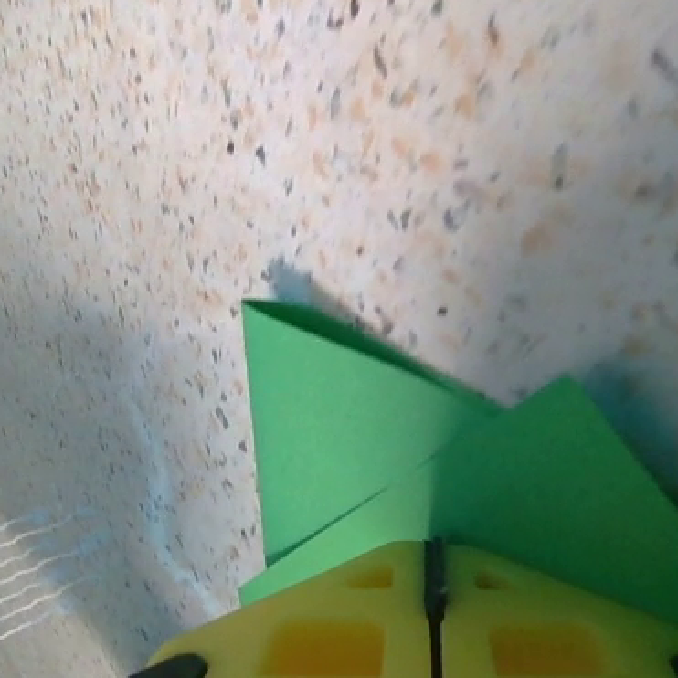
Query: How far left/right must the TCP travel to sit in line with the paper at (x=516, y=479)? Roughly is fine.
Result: Right: 9 millimetres.
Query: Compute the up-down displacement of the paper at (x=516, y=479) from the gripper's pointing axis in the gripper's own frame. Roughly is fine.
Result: Up: 21 millimetres.
